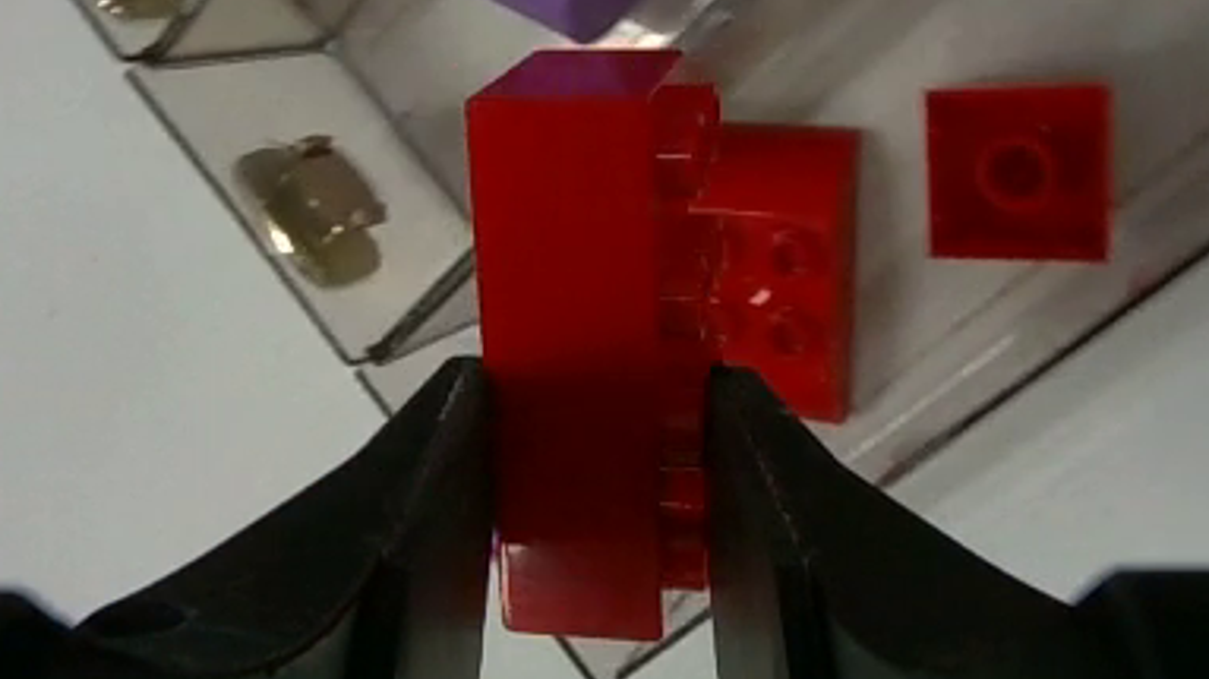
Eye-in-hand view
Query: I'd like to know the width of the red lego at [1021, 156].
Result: 1.2 inches
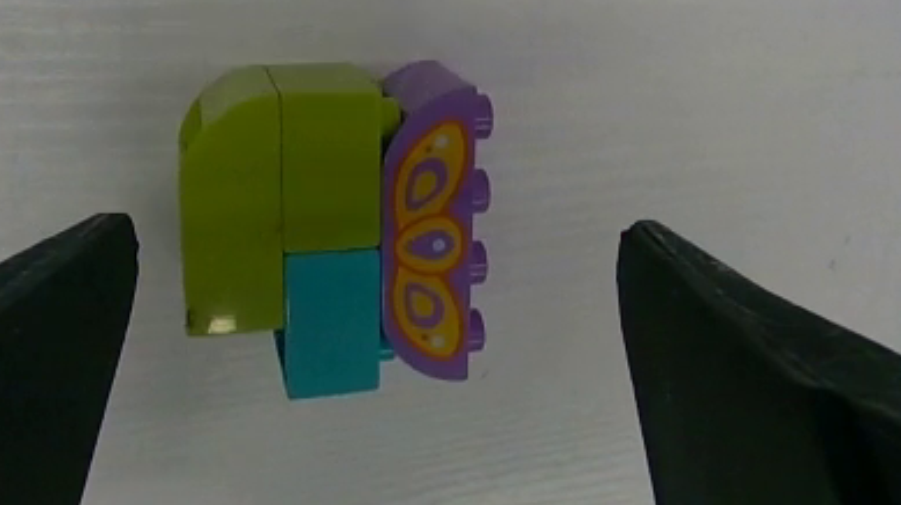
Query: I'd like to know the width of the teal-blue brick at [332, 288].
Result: 0.7 inches
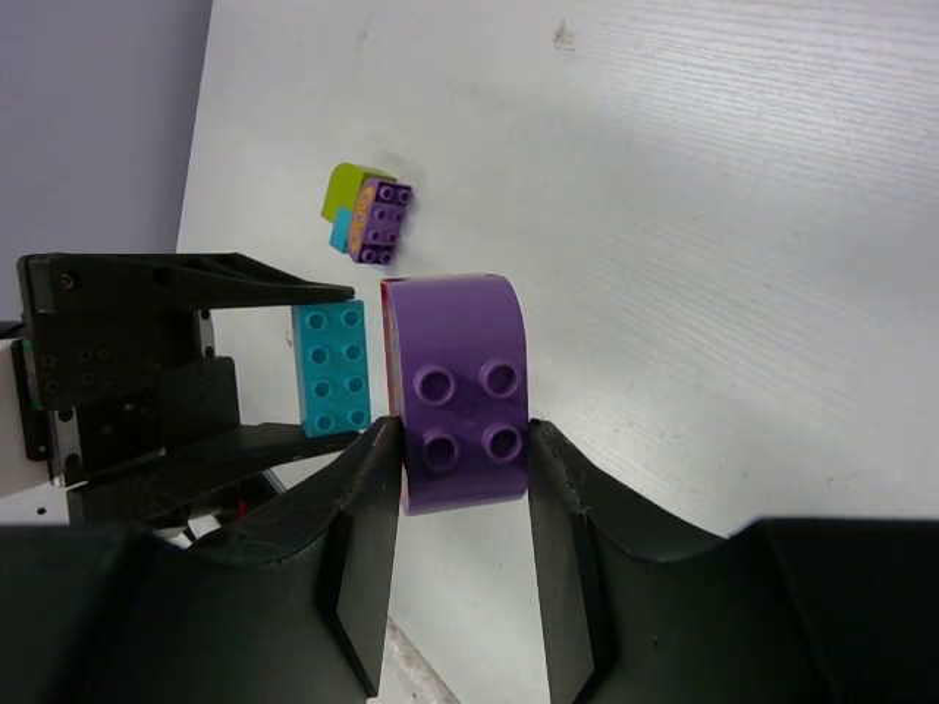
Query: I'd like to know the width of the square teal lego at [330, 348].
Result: 1.3 inches
